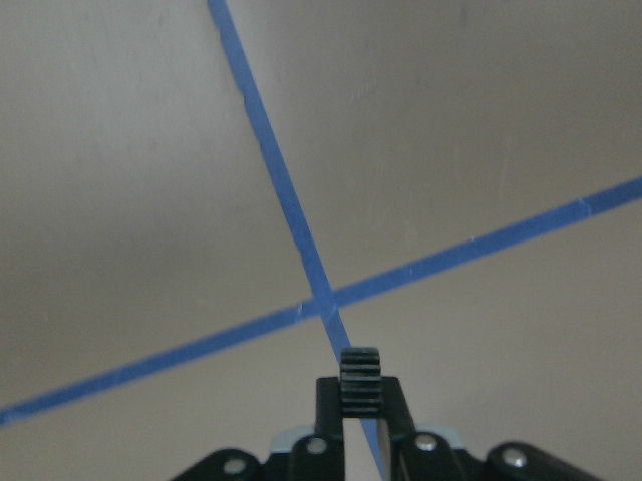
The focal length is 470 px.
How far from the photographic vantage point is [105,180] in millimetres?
265

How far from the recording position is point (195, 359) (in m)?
0.263

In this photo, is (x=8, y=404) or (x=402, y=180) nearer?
(x=402, y=180)

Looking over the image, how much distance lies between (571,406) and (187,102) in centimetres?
25.6

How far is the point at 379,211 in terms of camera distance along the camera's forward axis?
24.3cm

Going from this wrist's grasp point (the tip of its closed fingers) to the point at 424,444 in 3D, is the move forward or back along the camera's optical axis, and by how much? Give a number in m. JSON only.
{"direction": "back", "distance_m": 0.047}

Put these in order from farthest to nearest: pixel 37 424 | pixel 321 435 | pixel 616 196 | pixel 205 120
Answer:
pixel 37 424
pixel 205 120
pixel 616 196
pixel 321 435

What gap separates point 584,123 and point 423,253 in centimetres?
9.9

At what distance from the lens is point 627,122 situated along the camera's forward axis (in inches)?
8.79

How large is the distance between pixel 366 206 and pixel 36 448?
0.247m

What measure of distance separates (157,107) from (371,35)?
12.2cm

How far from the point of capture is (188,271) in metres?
0.261

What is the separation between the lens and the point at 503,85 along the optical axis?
9.09 inches

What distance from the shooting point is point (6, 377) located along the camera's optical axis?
0.924 ft

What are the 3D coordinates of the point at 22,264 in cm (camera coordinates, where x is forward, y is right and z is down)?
(27.6, -17.8, 1.4)

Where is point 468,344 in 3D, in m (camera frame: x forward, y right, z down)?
(0.241, 0.075, 0.054)

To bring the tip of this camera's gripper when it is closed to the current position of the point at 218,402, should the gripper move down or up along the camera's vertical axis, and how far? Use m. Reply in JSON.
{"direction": "down", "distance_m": 0.034}

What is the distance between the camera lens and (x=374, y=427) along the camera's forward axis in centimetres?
25.0

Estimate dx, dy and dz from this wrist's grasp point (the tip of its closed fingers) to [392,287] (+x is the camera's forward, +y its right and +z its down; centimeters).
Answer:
(8.4, 2.5, -3.3)

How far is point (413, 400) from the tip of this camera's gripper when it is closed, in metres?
0.097

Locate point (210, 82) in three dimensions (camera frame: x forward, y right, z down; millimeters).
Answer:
(253, -61, -86)

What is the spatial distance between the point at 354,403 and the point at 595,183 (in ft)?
0.552

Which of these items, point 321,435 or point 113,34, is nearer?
point 321,435

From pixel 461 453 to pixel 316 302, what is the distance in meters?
0.140

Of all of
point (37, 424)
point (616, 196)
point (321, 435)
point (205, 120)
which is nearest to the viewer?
point (321, 435)

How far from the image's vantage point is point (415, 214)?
241 mm

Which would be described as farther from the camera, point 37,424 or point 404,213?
point 37,424
